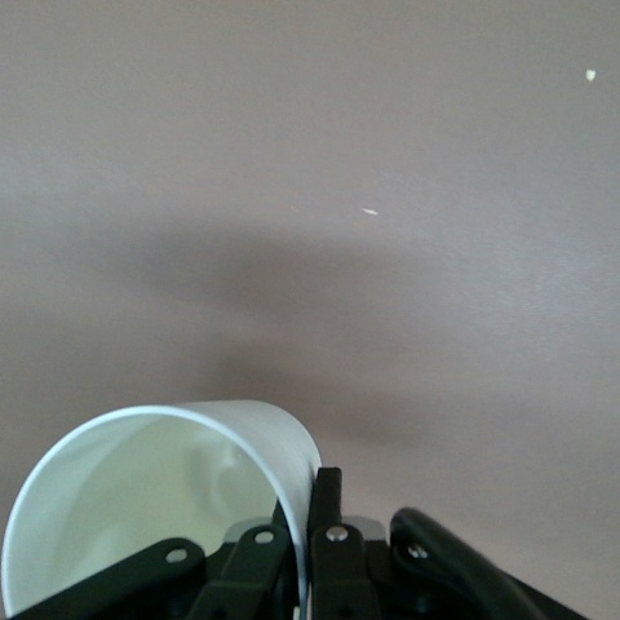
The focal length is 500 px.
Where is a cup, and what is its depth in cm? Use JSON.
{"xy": [138, 477], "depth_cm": 16.5}
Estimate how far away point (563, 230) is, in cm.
24.8
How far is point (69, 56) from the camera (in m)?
0.262
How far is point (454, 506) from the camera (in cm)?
26.4
